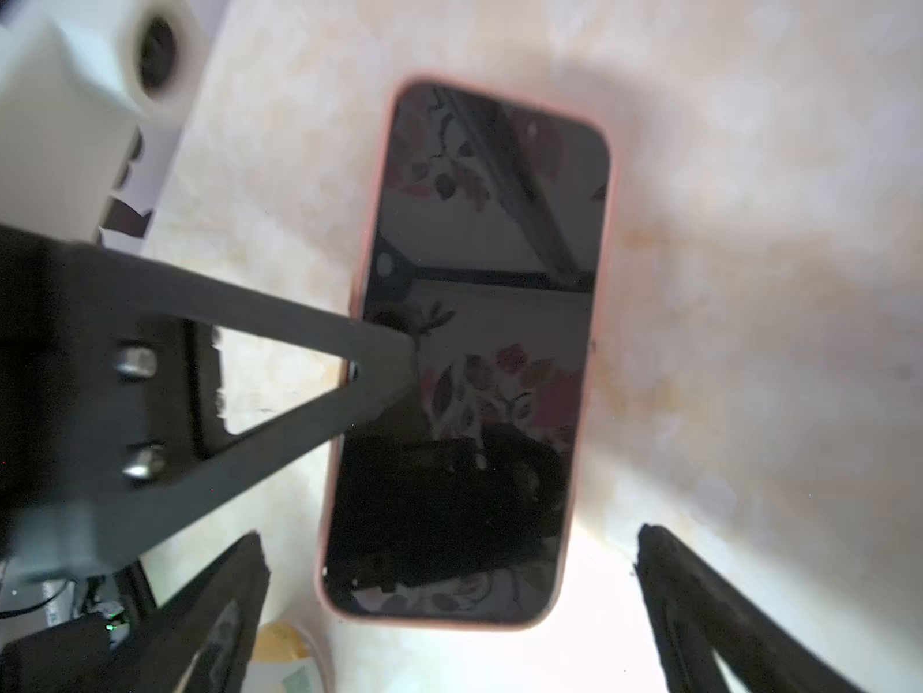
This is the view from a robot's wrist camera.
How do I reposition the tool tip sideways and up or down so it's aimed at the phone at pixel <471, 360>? Aligning the claw with the phone at pixel <471, 360> in the gripper's own frame takes 0.004 metres to the right and 0.028 metres up.
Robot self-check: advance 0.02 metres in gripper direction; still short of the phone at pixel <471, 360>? yes
